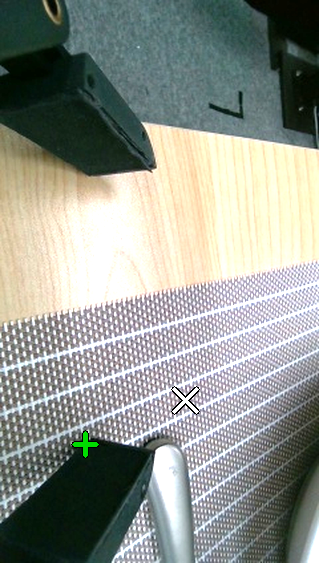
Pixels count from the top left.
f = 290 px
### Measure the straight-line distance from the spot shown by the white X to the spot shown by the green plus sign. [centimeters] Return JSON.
{"estimate_cm": 4.2}

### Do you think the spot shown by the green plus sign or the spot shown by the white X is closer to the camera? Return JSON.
{"estimate": "spot shown by the green plus sign"}

